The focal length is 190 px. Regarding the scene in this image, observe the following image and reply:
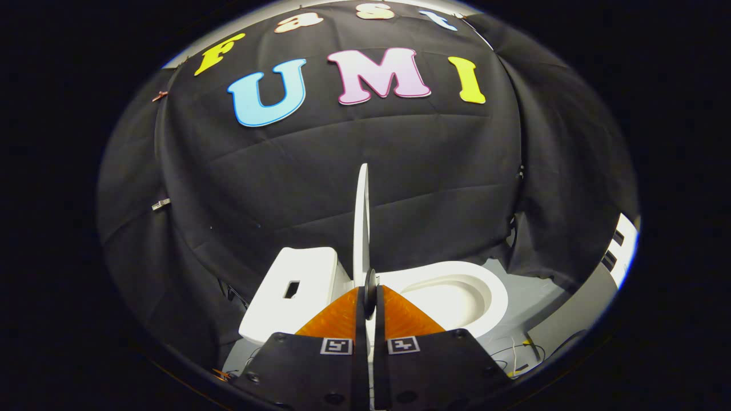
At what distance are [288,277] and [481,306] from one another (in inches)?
21.82

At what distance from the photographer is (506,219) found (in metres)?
0.92

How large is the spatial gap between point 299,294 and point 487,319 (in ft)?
1.56

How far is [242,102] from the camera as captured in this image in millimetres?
463

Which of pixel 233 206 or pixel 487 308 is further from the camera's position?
pixel 233 206

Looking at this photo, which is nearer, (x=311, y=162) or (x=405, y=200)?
(x=311, y=162)

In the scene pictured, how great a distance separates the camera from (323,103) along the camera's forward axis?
0.55 meters

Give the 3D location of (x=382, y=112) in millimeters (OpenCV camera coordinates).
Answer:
(44, -425, 594)

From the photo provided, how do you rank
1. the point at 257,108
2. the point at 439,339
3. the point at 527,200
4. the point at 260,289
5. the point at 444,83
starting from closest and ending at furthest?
1. the point at 439,339
2. the point at 260,289
3. the point at 257,108
4. the point at 444,83
5. the point at 527,200

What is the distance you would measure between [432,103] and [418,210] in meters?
0.53

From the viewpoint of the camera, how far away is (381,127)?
2.030 ft

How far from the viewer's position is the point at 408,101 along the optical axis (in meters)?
0.58

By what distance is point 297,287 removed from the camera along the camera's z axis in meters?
0.38

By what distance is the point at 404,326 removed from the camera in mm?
86

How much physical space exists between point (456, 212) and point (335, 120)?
0.69m

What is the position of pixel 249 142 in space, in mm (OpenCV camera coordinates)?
(-455, -301, 545)

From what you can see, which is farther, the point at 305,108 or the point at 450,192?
the point at 450,192

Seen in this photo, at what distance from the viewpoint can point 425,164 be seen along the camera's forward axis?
2.307ft

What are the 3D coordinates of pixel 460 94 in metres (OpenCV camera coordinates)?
(0.389, -0.592, 0.583)

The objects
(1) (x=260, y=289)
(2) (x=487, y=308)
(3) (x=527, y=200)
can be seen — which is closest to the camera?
(1) (x=260, y=289)

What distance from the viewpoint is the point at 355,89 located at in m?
0.54

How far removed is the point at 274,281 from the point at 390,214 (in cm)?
53.0

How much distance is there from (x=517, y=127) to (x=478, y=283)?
919mm
